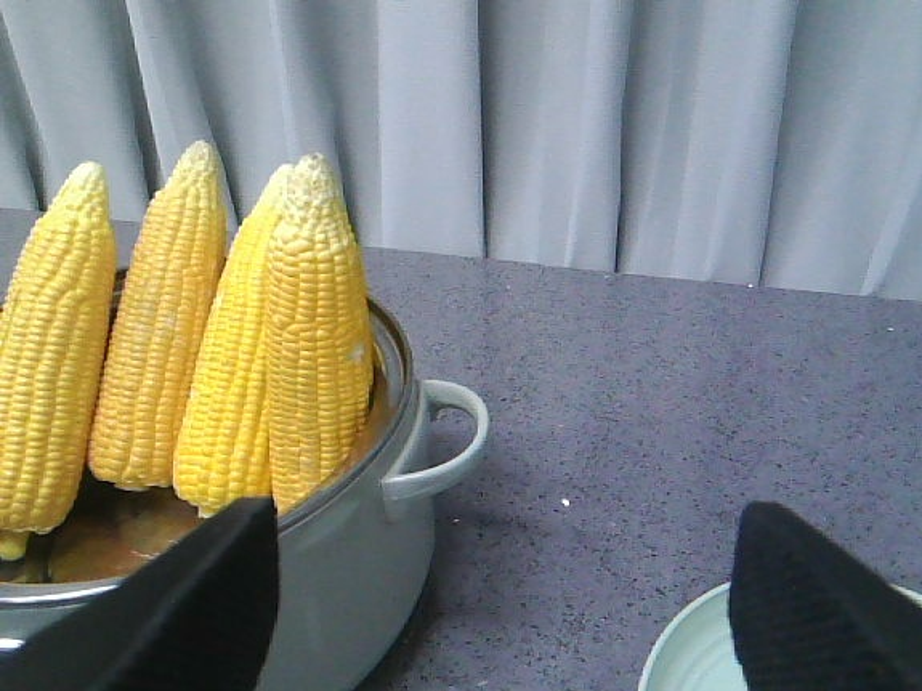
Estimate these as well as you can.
Input: Sliding the camera sideways to centre the corn, which way should it move, left or right?
Output: Left
Input: Would shoving the corn leftward bring it closer to the middle of the picture?
Output: No
